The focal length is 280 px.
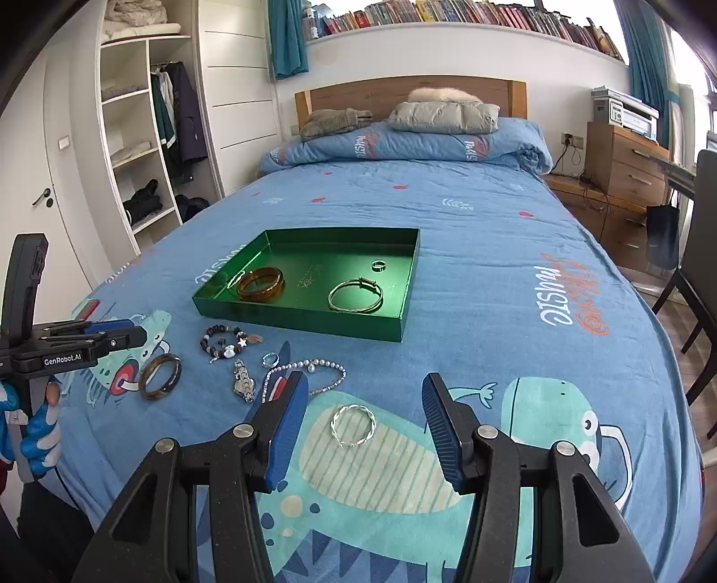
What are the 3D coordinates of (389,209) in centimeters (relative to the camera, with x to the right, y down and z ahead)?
(5.8, -23.0, 63.1)

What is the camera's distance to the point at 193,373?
0.928 ft

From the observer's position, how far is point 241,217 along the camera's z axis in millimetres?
729

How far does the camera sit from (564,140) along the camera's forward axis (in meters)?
1.185

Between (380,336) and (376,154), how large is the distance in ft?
4.008

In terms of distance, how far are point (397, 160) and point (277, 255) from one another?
1011 millimetres

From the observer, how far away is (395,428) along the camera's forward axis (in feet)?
0.701

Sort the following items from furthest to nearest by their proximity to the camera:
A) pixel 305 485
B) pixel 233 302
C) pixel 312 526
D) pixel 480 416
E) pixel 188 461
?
pixel 233 302 > pixel 480 416 > pixel 305 485 > pixel 312 526 > pixel 188 461

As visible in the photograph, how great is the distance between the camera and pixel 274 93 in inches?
62.52

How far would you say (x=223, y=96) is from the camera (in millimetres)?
1197

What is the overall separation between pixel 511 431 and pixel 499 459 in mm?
168

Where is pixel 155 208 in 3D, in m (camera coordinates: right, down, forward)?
(-1.184, -0.551, 1.155)

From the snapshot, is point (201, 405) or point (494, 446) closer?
point (494, 446)

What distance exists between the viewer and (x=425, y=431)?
0.683 ft

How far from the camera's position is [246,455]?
0.067 m

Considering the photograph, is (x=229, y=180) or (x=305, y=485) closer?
(x=305, y=485)

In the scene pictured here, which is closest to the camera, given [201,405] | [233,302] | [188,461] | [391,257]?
[188,461]

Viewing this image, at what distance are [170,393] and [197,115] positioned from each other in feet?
5.493

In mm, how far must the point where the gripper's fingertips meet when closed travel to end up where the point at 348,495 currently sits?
117

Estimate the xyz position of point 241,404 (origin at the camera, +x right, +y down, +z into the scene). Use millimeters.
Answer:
(-125, 99, 246)

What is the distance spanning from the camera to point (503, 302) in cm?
31.8

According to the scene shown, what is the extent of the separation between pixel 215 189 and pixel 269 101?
854 mm

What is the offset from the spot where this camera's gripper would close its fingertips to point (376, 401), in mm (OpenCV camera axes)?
(9, 49, 107)

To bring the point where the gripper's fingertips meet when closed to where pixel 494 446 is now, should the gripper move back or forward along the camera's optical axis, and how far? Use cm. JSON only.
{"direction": "back", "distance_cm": 6.2}

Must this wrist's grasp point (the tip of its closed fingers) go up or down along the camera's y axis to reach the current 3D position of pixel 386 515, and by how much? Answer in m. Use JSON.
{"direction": "down", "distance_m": 0.116}

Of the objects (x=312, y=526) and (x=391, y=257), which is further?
(x=391, y=257)

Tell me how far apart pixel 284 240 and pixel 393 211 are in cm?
26.4
